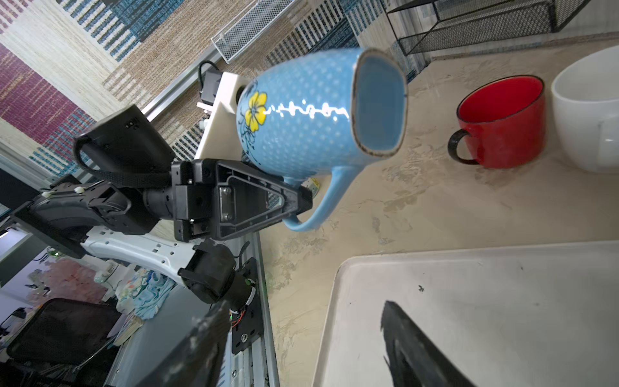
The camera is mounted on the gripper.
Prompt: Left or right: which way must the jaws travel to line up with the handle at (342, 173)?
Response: right

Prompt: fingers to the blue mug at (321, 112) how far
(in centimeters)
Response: around 8.9 centimetres

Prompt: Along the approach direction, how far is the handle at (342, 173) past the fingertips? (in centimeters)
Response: around 5.5 centimetres

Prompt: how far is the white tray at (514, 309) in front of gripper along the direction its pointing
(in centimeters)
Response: around 7.8 centimetres

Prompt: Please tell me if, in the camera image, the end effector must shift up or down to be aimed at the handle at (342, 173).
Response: up

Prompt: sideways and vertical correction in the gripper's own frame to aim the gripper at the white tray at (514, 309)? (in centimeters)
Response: right: 20.8 centimetres / down: 10.7 centimetres

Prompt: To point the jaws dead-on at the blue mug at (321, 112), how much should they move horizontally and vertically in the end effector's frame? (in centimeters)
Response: right: 0.9 centimetres / up: 7.1 centimetres

